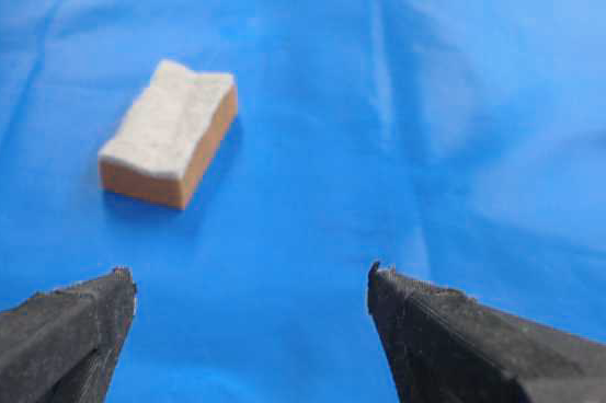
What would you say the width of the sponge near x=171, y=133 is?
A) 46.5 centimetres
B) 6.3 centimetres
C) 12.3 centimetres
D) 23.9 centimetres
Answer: B)
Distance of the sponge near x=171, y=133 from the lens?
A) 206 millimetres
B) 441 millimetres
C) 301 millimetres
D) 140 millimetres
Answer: B)
